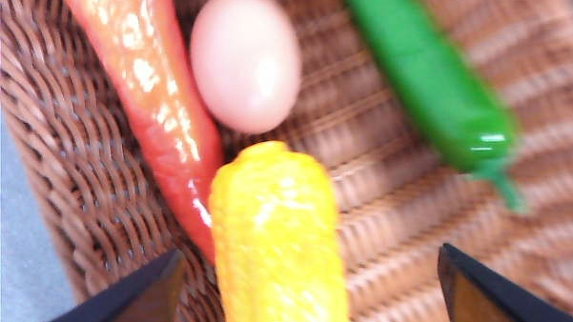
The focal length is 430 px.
Question: Using pixel coordinates with the origin at the top-left corner, does the red-orange carrot have a smaller x value than the pale egg near (246, 58)?
(a) no
(b) yes
Answer: (b)

Question: If x were measured rightward from the left edge, which of the green pepper near (419, 69) and the image centre would have the higher x, the centre or the object?
(a) the object
(b) the centre
Answer: (a)

Question: Sweeping right in the camera image, does the gripper travel away from or toward the red-orange carrot?
(a) toward
(b) away from
Answer: (b)

Question: Does nudging the green pepper near (419, 69) on its left side, as the camera sees it, move it closer or farther, relative to the ridged orange-yellow corn?
(a) closer
(b) farther
Answer: (b)

Question: If y coordinates were measured upward from the bottom edge of the photo, which of the green pepper near (419, 69) or the ridged orange-yellow corn would have the smaller y?
(a) the green pepper
(b) the ridged orange-yellow corn
Answer: (b)

